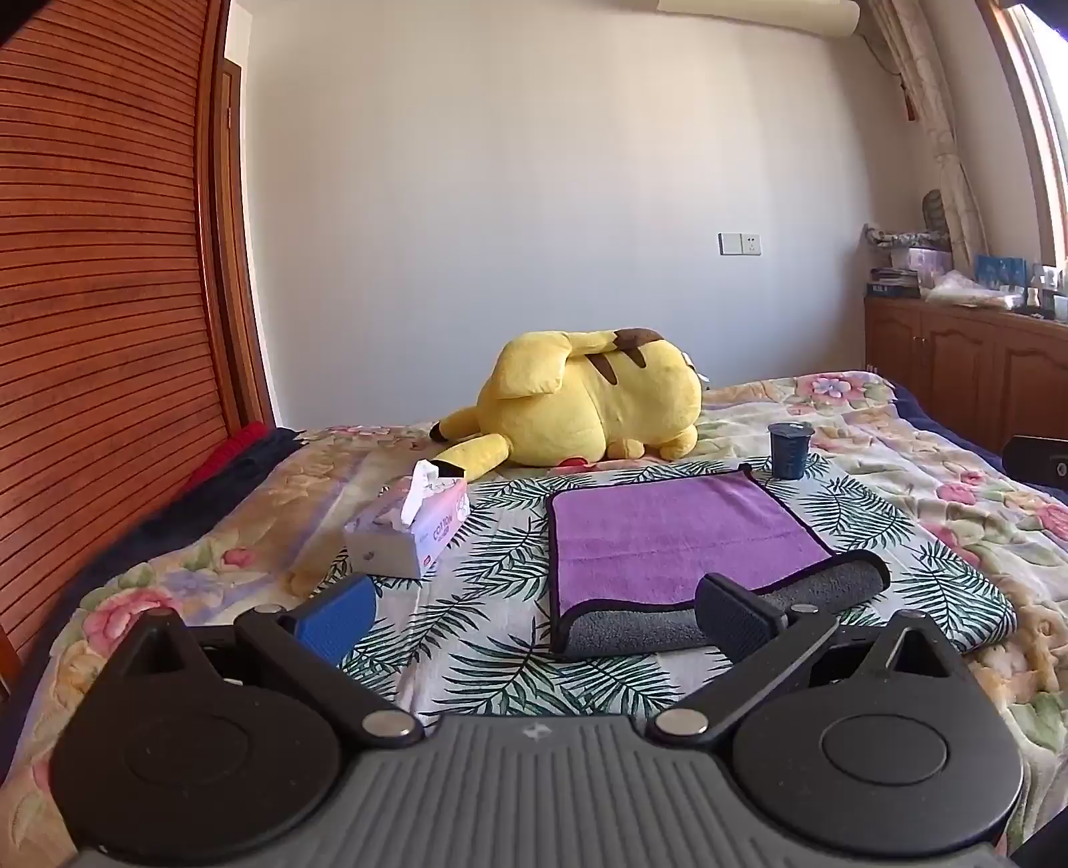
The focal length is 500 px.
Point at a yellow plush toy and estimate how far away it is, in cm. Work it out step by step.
Position in the image: (587, 408)
Endpoints: (476, 401), (701, 395)
Apparent size = sqrt((701 - 476)^2 + (401 - 395)^2) = 225 px
Real size ≈ 37.1 cm
Distance from the camera = focal length * real size / apparent size = 500 * 37.1 / 225 = 82.4 cm
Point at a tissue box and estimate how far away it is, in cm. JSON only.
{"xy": [413, 533], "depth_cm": 46.0}
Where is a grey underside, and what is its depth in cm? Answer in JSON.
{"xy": [641, 623], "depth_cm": 34.8}
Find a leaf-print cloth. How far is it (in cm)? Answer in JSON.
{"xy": [480, 574], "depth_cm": 48.0}
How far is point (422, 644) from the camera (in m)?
0.368
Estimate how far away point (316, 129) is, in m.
1.458
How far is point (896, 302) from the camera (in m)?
1.422
